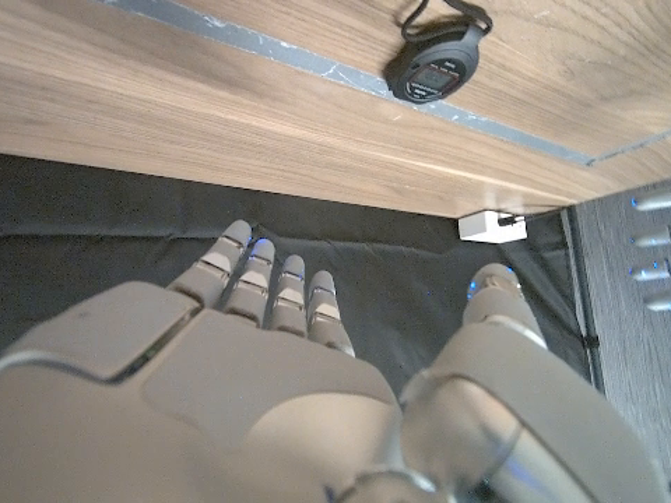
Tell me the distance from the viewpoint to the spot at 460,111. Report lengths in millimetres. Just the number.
319
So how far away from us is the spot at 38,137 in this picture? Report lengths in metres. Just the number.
0.301
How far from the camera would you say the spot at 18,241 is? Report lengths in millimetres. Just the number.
323
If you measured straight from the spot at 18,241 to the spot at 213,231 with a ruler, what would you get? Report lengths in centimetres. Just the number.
20.8
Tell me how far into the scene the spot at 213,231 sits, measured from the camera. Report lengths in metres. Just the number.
0.429
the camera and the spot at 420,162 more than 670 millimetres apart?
No.
